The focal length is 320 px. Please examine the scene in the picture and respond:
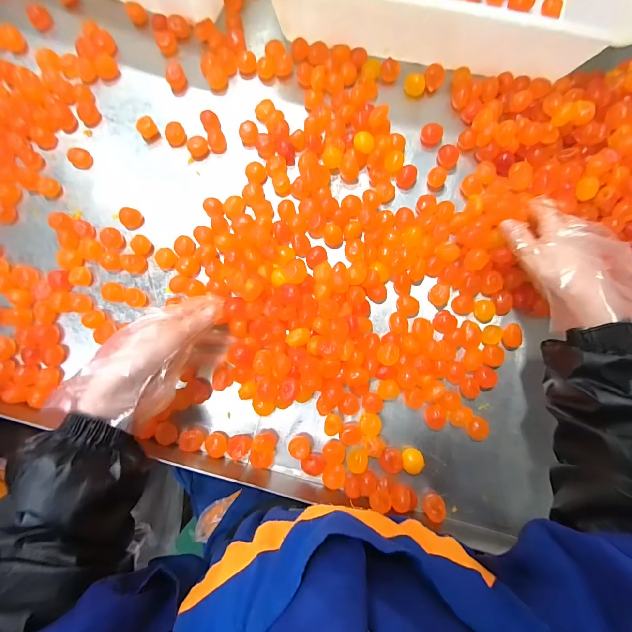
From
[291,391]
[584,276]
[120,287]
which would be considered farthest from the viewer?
[120,287]

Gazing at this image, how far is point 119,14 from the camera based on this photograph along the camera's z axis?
1.469 feet

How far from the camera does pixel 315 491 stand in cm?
37.5

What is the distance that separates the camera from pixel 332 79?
41.1cm

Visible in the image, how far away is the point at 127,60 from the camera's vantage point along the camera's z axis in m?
0.46

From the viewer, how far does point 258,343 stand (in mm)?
379

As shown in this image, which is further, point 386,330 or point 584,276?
point 386,330

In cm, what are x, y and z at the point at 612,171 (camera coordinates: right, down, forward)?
(34.9, -17.0, 38.1)

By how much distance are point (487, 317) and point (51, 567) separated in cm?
46.6

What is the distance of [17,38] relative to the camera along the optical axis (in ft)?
1.40

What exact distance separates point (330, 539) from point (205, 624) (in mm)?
87

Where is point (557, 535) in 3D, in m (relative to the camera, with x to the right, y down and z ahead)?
(0.170, 0.154, 0.227)

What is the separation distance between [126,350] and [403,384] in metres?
0.28

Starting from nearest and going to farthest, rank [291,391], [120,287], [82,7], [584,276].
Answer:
[584,276]
[291,391]
[120,287]
[82,7]

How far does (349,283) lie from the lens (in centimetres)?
37.2

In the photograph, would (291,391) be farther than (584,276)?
Yes

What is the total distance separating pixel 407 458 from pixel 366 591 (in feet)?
0.68

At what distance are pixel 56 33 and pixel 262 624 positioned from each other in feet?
2.27

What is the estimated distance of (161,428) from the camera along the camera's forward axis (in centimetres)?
37.9

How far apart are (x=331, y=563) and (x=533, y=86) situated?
54.1 cm

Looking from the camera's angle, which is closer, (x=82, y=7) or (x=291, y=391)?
(x=291, y=391)

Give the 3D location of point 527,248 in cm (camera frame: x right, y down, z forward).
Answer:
(21.7, -6.9, 33.2)

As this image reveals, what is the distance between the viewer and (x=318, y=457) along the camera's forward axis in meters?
0.37
